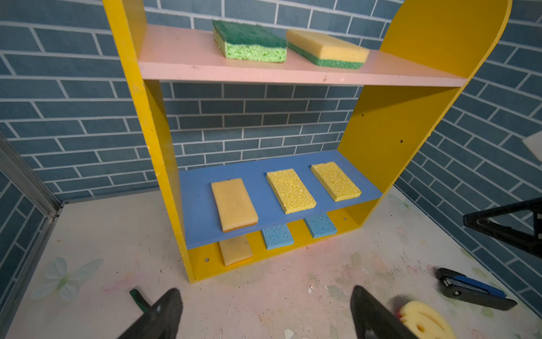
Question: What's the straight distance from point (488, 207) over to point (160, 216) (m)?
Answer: 0.984 meters.

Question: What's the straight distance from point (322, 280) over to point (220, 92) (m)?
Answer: 0.527 meters.

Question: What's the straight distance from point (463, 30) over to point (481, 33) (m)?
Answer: 0.024 meters.

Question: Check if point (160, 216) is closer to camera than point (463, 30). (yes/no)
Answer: No.

